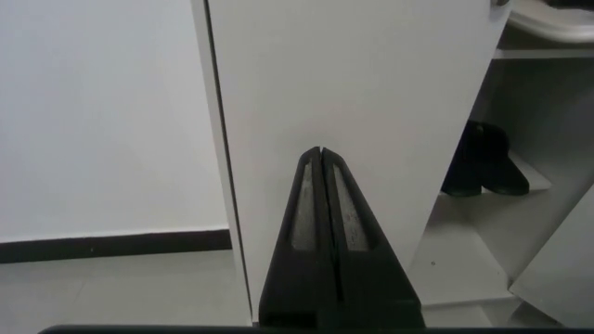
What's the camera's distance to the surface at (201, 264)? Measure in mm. Approximately 649 millimeters
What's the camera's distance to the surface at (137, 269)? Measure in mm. Approximately 640 millimeters
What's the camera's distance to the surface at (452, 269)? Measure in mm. Approximately 534 millimeters
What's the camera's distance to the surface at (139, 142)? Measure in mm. Approximately 515 millimeters
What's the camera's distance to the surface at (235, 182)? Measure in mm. Approximately 267 millimeters
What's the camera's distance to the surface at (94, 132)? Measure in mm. Approximately 498 millimeters
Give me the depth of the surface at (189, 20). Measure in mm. Approximately 415 millimeters
